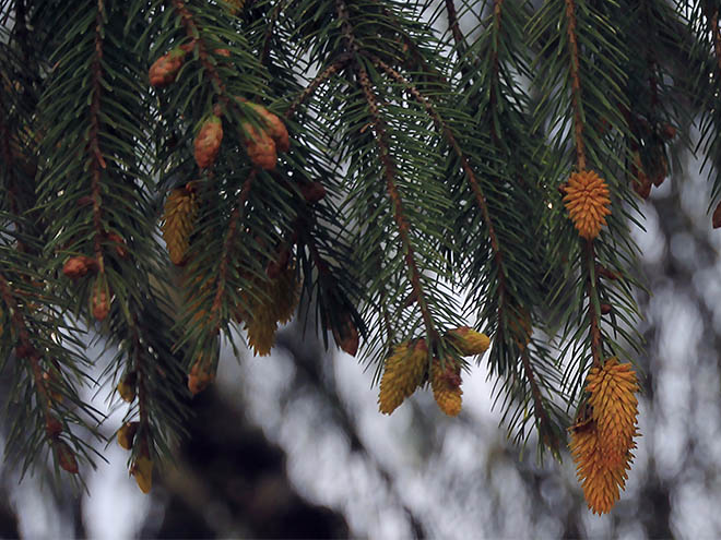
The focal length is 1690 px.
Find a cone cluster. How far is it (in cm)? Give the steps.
Position in the image: (606, 433)
Edge pixels: (597, 512), (614, 358)
Size in the image = √((614 − 597)² + (512 − 358)²) = 155 px
Real size ≈ 4.6 cm
Distance = focal length × real size / size in the image = 1690 × 4.6 / 155 = 50.2 cm
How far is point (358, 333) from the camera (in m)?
0.574
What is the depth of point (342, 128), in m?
0.554
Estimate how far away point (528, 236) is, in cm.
56.2
